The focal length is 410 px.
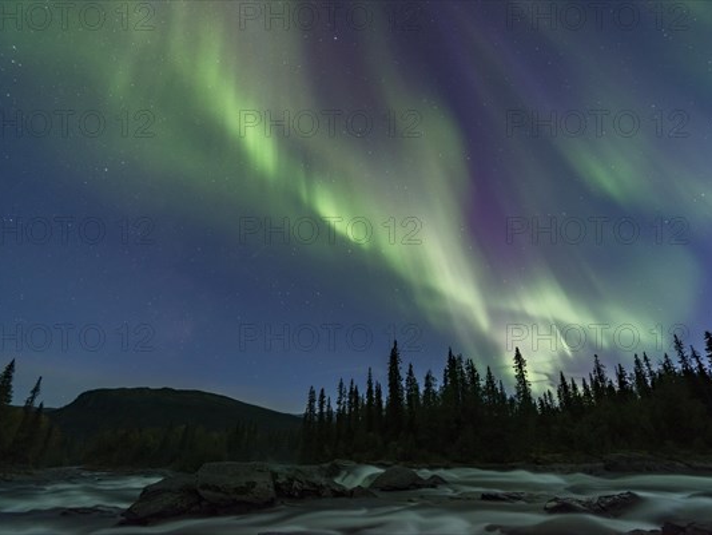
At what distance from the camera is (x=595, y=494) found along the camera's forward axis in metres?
26.1

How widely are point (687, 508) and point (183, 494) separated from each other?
2179 centimetres

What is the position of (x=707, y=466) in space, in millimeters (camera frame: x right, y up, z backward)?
(37433, -21303, -42482)

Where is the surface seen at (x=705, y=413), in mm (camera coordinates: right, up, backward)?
(65134, -27531, -74255)

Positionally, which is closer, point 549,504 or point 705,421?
point 549,504

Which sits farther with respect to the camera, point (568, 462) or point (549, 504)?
point (568, 462)

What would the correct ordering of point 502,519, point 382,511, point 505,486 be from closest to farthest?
point 502,519 → point 382,511 → point 505,486

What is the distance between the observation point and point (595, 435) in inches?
2957

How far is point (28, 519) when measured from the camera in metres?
19.5

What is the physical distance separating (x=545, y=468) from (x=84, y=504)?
49.0 metres

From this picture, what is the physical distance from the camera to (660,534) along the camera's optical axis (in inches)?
386

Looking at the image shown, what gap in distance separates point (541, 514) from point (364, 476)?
30.5 m

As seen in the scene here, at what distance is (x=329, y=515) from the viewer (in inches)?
631

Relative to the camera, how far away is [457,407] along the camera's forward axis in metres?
78.5

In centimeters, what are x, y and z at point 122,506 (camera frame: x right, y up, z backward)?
(-1254, -1295, -2264)

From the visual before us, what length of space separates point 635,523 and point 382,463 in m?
49.4

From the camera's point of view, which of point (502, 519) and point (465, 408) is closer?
point (502, 519)

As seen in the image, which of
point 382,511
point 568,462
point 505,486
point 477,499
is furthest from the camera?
point 568,462

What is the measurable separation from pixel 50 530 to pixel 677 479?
136 feet

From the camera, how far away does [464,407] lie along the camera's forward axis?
77.3 meters

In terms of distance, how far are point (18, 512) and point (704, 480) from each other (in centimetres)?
4617

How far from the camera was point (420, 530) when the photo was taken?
13.6m

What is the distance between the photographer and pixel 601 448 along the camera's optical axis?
71687mm
